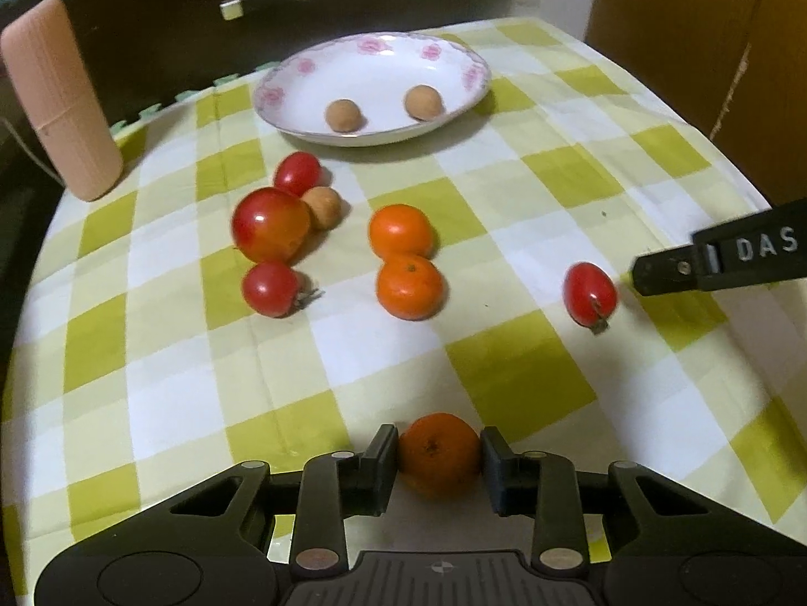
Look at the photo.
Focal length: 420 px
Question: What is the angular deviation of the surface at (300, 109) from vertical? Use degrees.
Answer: 73

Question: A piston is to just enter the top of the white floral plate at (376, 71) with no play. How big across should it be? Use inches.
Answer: 6.8

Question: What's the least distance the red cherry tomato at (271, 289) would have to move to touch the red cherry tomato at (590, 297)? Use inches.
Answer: 5.1

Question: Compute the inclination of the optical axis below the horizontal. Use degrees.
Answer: 56

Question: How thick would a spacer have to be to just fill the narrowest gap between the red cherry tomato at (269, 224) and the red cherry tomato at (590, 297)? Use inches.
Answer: 5.3

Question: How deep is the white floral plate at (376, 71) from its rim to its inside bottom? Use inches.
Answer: 1.1

